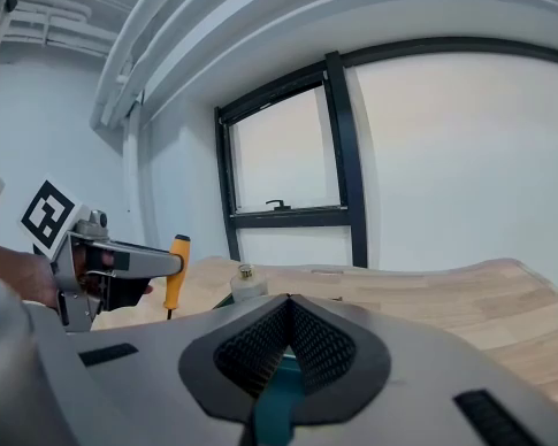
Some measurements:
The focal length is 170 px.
Query: Find the depth of point (209, 200). Tell me briefly.
Result: Somewhere near 43 inches.
Query: Find the depth of point (326, 332). Tell me briefly.
Result: Somewhere near 3 inches.
Query: Find the depth of point (154, 175). Tell me briefly.
Result: Somewhere near 50 inches.
Query: Find the depth of point (265, 356). Tell me briefly.
Result: Somewhere near 3 inches.
Query: Find the depth of point (245, 233). Tell me briefly.
Result: Somewhere near 47 inches.
Query: Find the depth of point (163, 170). Tell me briefly.
Result: Somewhere near 46 inches.
Query: Quick check: how far is point (154, 175) from point (326, 332)? Tell me briefly.
Result: 65 inches
Query: Estimate the true distance between point (209, 200) and point (245, 233). Tell me briefly.
Result: Close to 13 inches.
